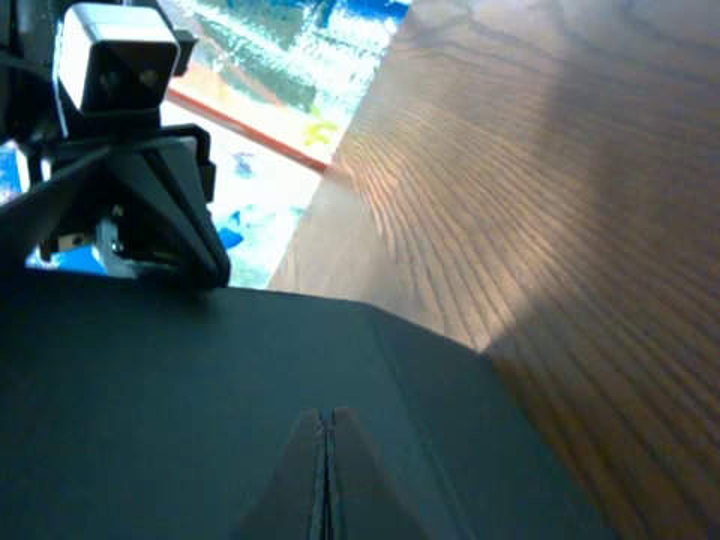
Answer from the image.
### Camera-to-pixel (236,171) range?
964 mm

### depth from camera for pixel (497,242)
326 mm

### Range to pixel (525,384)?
256 mm

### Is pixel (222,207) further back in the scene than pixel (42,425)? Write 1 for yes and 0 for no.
1

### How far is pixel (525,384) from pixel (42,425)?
215 mm

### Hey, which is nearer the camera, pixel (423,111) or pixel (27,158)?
pixel (27,158)

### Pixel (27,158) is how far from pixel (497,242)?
273 mm

